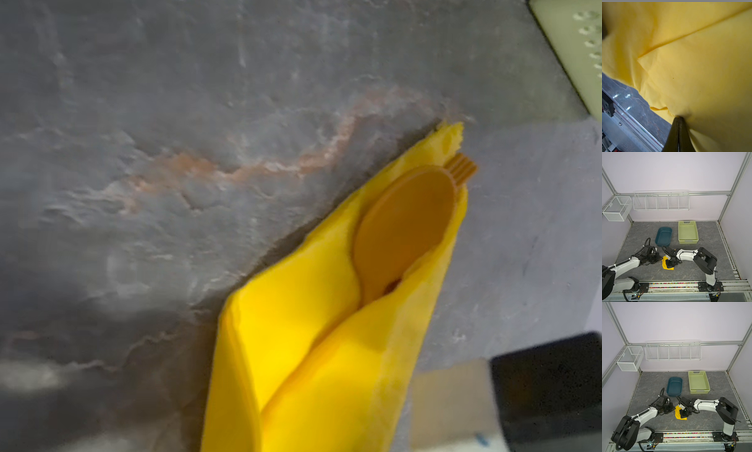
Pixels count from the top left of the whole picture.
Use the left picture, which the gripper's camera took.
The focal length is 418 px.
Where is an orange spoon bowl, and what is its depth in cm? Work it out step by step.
Pixel: (404, 230)
Endpoints: (355, 271), (453, 176)
Size in pixels = √((453 - 355)² + (271 - 176)²) = 136 px
Real size ≈ 4.6 cm
Distance = focal length · real size / size in pixels = 418 · 4.6 / 136 = 14.1 cm
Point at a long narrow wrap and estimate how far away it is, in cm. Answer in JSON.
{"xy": [322, 402], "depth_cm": 14.8}
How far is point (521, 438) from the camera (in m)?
0.09
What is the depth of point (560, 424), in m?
0.08
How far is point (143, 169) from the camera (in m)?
0.10
